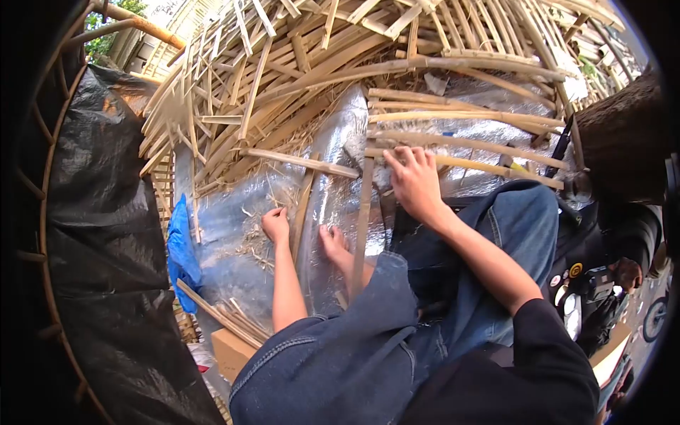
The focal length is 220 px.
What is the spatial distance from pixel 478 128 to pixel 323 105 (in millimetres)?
451

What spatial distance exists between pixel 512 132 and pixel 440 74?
0.271m

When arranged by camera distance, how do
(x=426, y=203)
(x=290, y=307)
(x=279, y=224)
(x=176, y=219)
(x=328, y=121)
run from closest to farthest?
(x=426, y=203), (x=290, y=307), (x=279, y=224), (x=328, y=121), (x=176, y=219)

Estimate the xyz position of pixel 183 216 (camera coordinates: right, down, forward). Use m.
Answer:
(-0.779, 0.037, 0.812)

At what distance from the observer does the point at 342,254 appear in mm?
503

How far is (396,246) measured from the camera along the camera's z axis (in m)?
0.509

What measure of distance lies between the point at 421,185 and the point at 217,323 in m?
1.036

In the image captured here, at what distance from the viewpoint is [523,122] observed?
35.0cm

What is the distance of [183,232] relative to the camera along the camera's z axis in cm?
75.4

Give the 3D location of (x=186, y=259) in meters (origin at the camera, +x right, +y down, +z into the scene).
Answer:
(-0.692, 0.218, 0.723)

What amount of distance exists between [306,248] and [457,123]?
520 mm

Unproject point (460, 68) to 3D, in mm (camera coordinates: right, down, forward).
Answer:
(262, -326, 376)

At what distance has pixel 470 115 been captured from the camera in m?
0.398

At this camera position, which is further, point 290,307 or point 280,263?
point 280,263

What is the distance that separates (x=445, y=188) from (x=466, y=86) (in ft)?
1.038

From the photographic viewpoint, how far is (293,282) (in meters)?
0.451

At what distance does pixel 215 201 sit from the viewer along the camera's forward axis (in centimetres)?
78.4

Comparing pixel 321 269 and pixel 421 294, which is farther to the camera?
pixel 321 269

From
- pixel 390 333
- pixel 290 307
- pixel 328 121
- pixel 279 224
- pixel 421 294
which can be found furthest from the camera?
pixel 328 121

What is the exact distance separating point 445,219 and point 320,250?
0.341 metres

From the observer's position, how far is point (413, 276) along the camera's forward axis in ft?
1.417

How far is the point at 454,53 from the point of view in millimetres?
363

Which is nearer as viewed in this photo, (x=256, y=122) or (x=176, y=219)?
(x=256, y=122)
